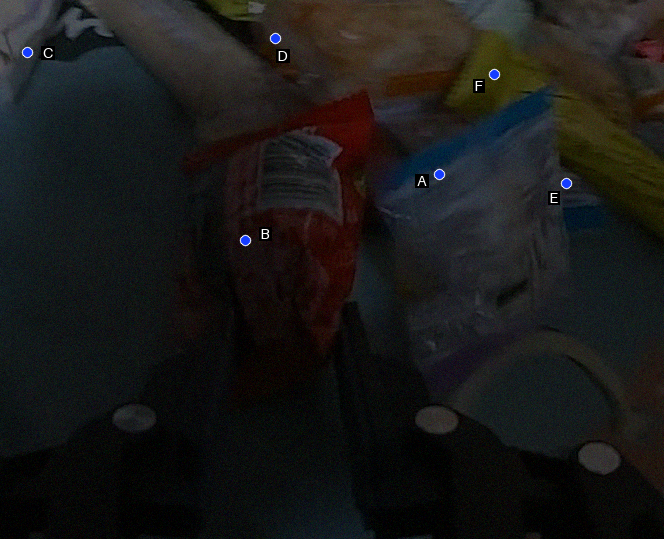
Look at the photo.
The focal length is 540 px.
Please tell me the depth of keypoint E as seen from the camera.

It's roughly 7.3 inches from the lens.

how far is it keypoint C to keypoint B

They're about 5.2 inches apart.

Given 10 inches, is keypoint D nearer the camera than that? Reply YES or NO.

YES.

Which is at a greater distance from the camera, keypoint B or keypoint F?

The farther one is keypoint F.

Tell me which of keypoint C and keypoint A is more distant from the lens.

That would be keypoint C.

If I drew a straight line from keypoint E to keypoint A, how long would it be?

About 3.4 inches apart.

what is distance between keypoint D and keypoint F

I'd say 3.2 inches.

